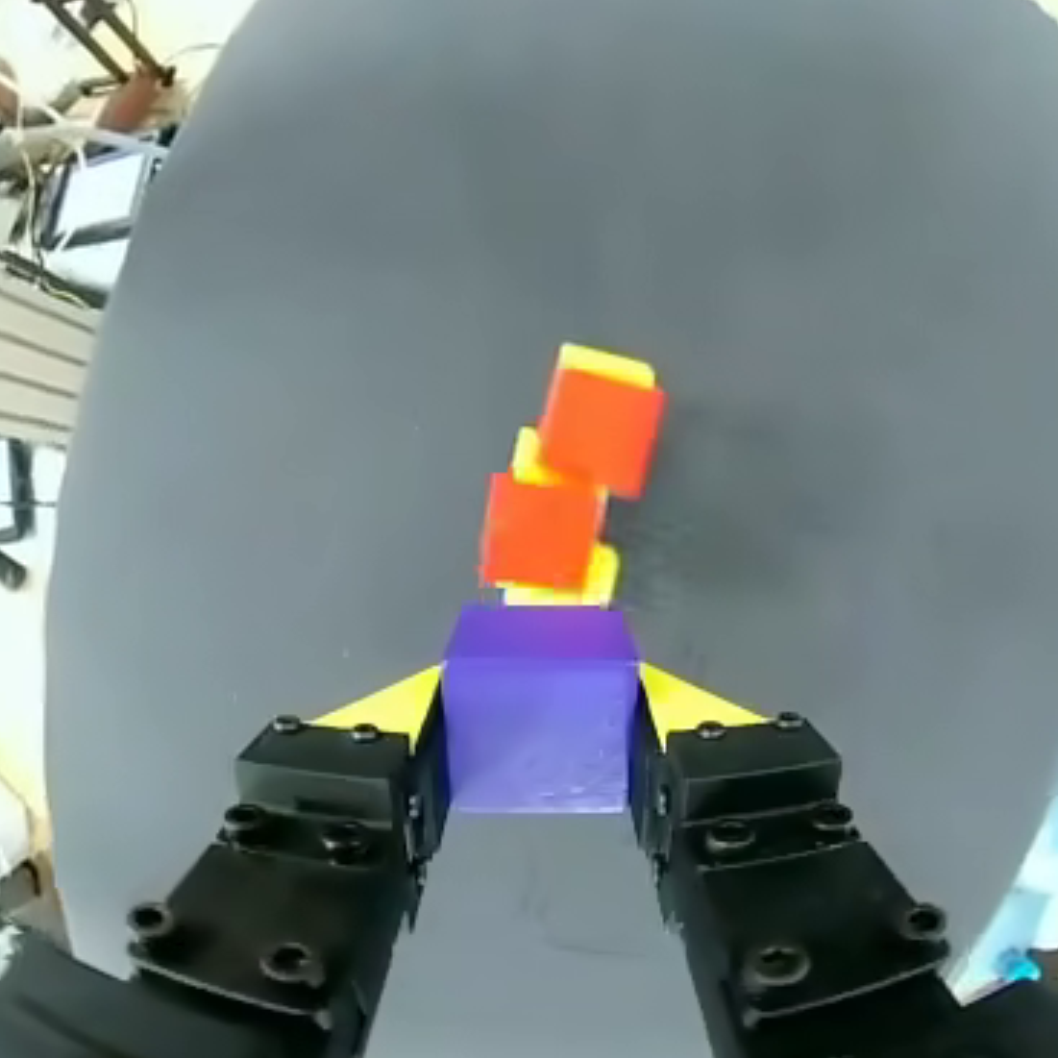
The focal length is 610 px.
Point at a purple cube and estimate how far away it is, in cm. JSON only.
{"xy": [537, 687], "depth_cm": 9.2}
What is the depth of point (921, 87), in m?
0.31
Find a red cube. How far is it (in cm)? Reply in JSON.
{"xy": [537, 543], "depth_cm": 16.2}
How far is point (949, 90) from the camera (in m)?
0.31
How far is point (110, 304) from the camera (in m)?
0.29
